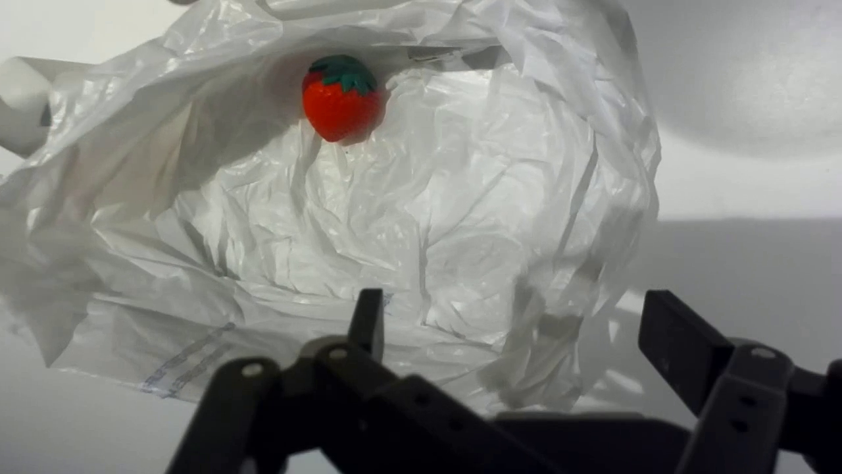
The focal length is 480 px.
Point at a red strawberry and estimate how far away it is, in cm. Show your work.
Position in the image: (340, 106)
Opposite edges: (329, 56), (351, 137)
Size in the image = sqrt((351 - 329)**2 + (137 - 56)**2) = 84 px
Physical size ~ 4.7 cm
Distance = focal length * physical size / size in the image = 480 * 4.7 / 84 = 26.9 cm
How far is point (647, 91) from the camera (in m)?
0.264
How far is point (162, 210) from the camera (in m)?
0.337
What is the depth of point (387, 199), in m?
0.315
